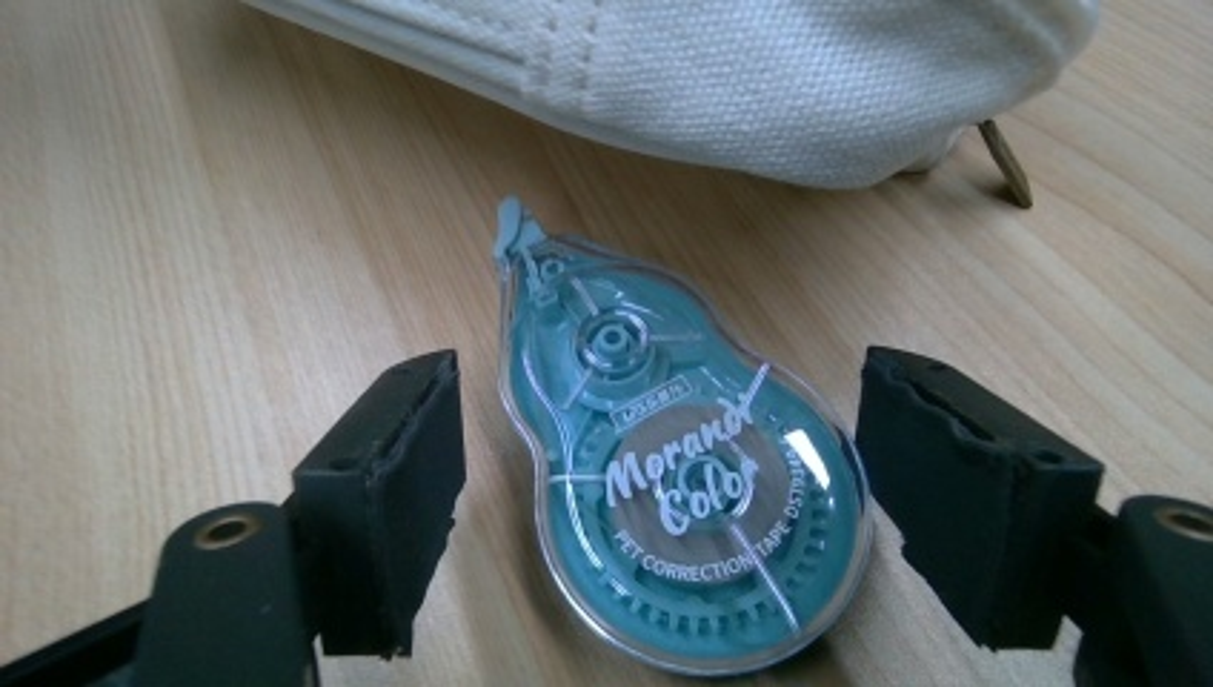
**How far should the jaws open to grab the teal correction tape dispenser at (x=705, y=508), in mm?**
49

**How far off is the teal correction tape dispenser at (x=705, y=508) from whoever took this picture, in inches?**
3.8

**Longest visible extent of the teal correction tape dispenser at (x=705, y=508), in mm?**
71

